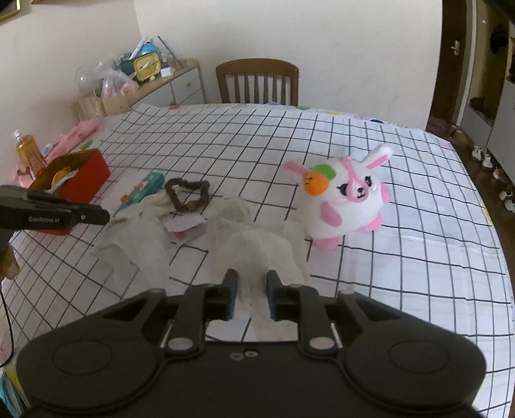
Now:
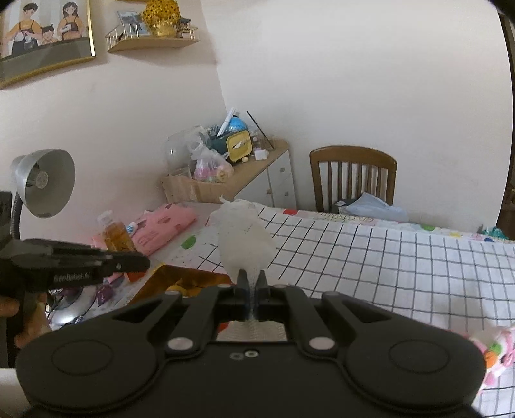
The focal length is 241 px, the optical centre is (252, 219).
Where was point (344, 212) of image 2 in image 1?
hidden
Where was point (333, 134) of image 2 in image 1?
[240, 50]
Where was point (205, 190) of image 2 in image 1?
[108, 105]
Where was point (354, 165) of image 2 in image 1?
[260, 76]
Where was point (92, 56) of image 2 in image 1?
[17, 10]
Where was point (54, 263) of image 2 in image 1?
moved
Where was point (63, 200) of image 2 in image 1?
out of view
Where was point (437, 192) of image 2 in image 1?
[351, 103]
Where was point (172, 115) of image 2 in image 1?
[87, 47]
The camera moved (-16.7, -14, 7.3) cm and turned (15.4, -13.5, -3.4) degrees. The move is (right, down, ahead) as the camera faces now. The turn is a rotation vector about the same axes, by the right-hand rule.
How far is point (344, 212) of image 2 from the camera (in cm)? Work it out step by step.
Match in image 1: hidden, so can't triangulate
Depth ≈ 101.1 cm
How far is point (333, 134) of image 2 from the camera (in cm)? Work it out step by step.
Match in image 1: (240, 50)
Lens distortion: too large to triangulate
Depth ≈ 111.1 cm
